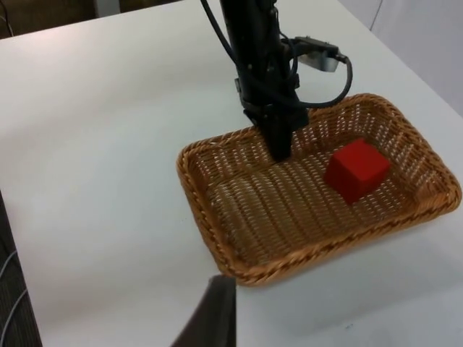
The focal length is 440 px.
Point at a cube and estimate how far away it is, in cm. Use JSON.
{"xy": [356, 168], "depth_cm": 55.7}
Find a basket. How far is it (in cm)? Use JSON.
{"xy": [239, 267], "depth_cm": 46.4}
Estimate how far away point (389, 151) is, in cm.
61.9
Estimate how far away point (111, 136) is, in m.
0.637
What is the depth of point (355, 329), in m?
0.508
